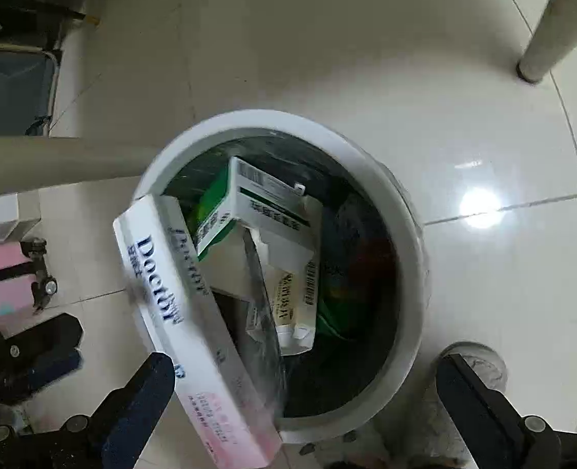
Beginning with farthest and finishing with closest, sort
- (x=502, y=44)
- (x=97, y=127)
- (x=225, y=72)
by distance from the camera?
(x=97, y=127) → (x=225, y=72) → (x=502, y=44)

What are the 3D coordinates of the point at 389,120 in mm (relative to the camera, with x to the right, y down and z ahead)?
(131, -153, 386)

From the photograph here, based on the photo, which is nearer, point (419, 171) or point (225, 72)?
point (419, 171)

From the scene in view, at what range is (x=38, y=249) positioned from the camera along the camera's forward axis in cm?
81.2

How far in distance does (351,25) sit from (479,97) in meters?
0.208

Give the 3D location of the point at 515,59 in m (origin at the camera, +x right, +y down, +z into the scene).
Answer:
(0.301, -0.251, 0.298)

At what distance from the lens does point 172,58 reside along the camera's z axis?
0.531 meters

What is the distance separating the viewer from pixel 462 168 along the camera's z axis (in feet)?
1.162

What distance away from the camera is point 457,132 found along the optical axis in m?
0.351

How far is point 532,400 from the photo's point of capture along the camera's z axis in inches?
12.76

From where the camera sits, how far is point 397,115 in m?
0.381

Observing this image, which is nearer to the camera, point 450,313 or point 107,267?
point 450,313

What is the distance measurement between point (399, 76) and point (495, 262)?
278mm

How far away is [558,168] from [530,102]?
0.095m

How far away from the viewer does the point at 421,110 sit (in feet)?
1.203

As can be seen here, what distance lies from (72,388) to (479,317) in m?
1.278

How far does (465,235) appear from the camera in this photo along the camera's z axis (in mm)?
362

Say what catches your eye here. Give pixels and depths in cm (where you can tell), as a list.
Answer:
- tiled floor [538, 302]: 32.2 cm
- round white bin [410, 246]
- blister pack [264, 323]
